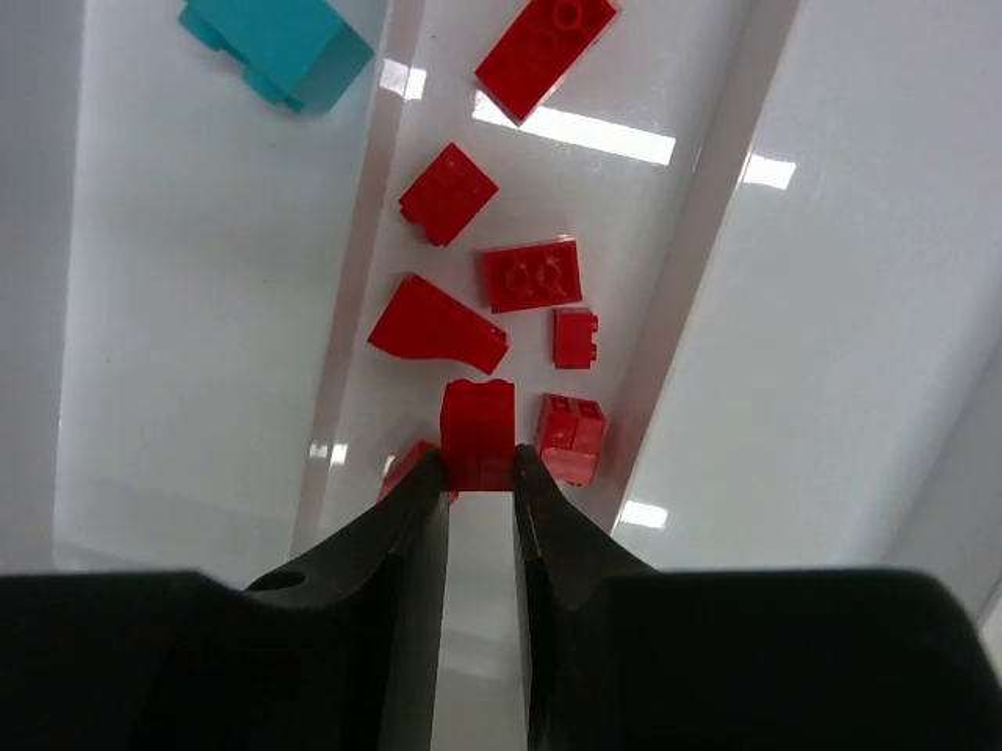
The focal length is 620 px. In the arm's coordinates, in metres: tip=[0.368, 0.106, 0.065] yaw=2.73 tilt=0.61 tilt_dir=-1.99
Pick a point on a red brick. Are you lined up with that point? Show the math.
Red brick: pixel (478, 426)
Spot straight below the gripper: (482, 459)
Gap right in the picture ≈ -0.001 m
Gap up in the picture ≈ 0.009 m
Picture right, in the arm's axes = (cos(yaw), sin(yaw)) = (cos(2.73), sin(2.73)) = (-0.916, 0.400)
Picture up, in the arm's axes = (-sin(yaw), cos(yaw)) = (-0.400, -0.916)
Move = gap right · picture right + gap up · picture up = -0.001 · (-0.916, 0.400) + 0.009 · (-0.400, -0.916) = (-0.003, -0.009) m
Goal = tip + move = (0.368, 0.106) + (-0.003, -0.009) = (0.365, 0.097) m
Distance to move = √((-0.003)² + (-0.009)²) = 0.009 m
Lined up (within 0.02 m)? 0.009 < 0.02, so yes
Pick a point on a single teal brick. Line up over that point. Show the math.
Single teal brick: pixel (277, 44)
Spot straight below the gripper: (482, 459)
Gap right in the picture ≈ -0.039 m
Gap up in the picture ≈ 0.092 m
Picture right, in the arm's axes = (cos(yaw), sin(yaw)) = (cos(2.73), sin(2.73)) = (-0.916, 0.400)
Picture up, in the arm's axes = (-sin(yaw), cos(yaw)) = (-0.400, -0.916)
Move = gap right · picture right + gap up · picture up = -0.039 · (-0.916, 0.400) + 0.092 · (-0.400, -0.916) = (-0.001, -0.100) m
Goal = tip + move = (0.368, 0.106) + (-0.001, -0.100) = (0.367, 0.006) m
Distance to move = √((-0.001)² + (-0.100)²) = 0.100 m
Lined up before the move (within 0.02 m)? 0.100 ≥ 0.02, so no
